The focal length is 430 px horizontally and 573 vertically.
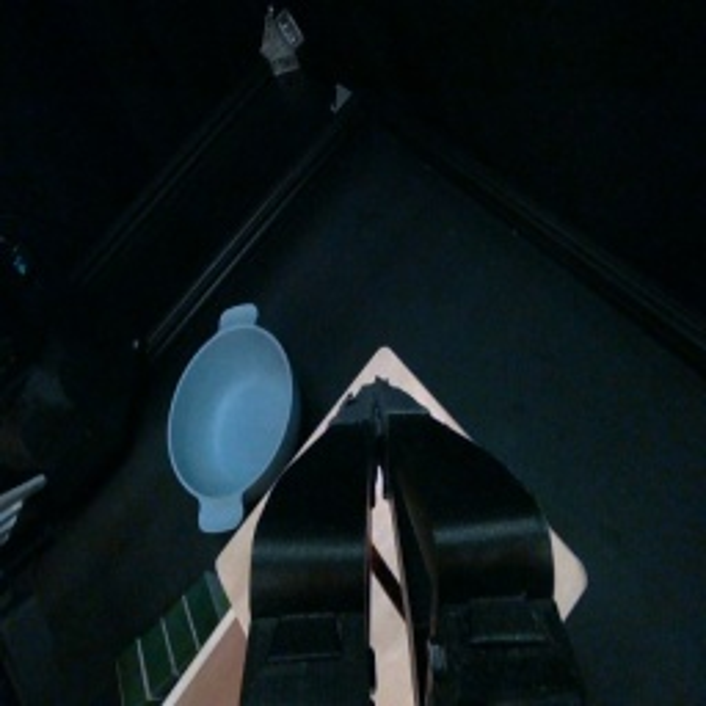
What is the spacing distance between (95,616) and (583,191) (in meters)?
0.496

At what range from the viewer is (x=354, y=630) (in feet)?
0.231

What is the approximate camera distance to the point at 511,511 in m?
0.075

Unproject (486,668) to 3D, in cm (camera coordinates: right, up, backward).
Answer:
(2.0, -3.6, -6.5)

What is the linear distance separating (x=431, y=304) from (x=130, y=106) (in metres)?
0.415

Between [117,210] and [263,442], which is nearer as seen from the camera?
[263,442]

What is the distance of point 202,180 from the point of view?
56.2cm

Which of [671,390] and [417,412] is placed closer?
[417,412]

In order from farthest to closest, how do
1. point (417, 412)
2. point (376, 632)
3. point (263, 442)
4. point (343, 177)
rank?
point (343, 177) > point (263, 442) > point (376, 632) > point (417, 412)

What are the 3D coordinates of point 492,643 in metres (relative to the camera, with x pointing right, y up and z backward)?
(0.022, -0.035, -0.068)

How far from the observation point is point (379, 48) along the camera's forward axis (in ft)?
1.465

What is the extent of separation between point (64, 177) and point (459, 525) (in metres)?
0.604

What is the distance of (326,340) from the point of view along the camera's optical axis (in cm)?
41.8

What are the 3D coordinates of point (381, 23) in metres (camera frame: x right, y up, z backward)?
(0.026, 0.242, -0.424)

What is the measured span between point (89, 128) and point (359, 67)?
32.5cm

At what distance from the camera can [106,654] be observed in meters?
0.366

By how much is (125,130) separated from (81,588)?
0.396m

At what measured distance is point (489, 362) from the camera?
359 millimetres

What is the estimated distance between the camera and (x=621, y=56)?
259 millimetres

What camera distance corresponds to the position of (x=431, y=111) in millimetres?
440

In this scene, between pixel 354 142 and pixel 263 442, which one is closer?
pixel 263 442

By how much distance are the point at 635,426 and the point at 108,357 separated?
474 millimetres

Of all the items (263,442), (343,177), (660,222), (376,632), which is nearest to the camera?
(376,632)
